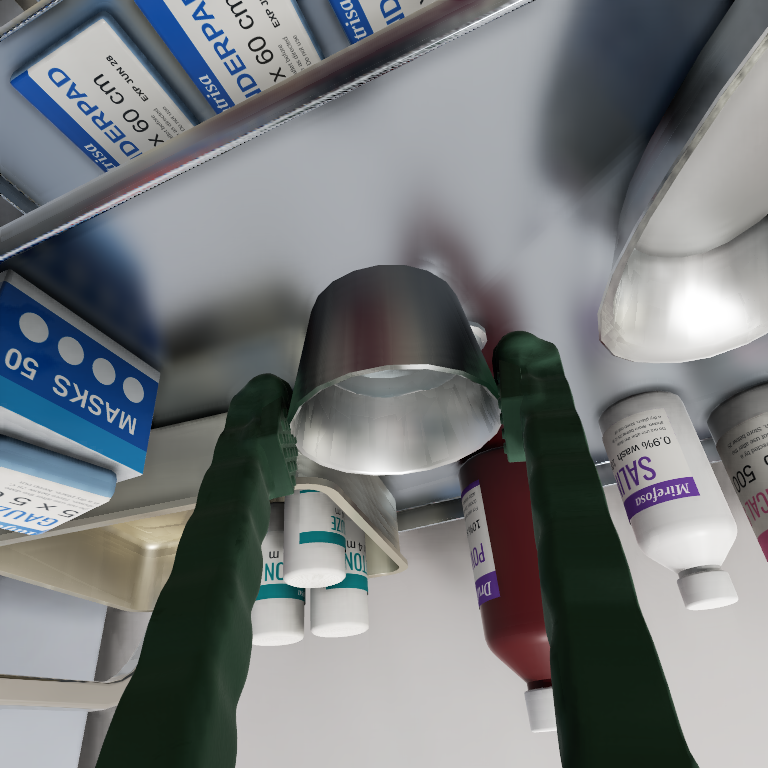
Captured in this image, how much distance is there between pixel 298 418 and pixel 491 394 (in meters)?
0.057

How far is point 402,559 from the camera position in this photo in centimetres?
41.7

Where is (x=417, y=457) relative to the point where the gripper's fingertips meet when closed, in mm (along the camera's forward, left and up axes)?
(17, -8, -22)

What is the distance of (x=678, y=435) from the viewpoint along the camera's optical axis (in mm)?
336

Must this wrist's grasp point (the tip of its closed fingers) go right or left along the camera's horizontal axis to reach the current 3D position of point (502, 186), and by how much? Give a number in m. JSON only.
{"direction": "right", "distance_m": 0.043}

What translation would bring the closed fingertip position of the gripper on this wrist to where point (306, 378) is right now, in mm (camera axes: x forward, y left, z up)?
(-21, 24, 4)

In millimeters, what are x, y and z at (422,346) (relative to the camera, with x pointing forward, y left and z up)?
(144, -10, 10)

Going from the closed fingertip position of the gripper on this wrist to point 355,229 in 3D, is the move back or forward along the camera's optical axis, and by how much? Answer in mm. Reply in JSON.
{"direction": "forward", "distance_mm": 58}

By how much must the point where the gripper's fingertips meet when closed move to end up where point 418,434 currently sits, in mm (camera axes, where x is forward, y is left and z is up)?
(20, -9, -15)

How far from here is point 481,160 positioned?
0.209 meters

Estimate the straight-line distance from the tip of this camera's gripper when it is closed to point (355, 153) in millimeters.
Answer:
92

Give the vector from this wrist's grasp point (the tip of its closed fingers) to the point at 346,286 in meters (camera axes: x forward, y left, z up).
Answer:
(-0.008, 0.014, 0.031)

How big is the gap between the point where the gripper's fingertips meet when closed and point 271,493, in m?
0.051

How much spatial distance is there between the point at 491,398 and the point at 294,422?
0.058m

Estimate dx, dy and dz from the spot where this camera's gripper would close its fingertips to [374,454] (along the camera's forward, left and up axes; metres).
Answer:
(0.018, 0.007, -0.021)

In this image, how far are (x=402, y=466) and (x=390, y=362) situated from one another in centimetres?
6.1

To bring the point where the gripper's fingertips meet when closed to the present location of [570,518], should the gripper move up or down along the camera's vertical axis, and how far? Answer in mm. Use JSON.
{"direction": "down", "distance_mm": 19}

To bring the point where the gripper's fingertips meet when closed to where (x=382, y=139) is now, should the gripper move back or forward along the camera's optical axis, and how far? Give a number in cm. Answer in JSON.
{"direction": "forward", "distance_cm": 2.5}

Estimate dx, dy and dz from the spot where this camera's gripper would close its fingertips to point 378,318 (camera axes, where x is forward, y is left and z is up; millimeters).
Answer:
(-22, 5, 20)

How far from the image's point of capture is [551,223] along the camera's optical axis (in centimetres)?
23.7
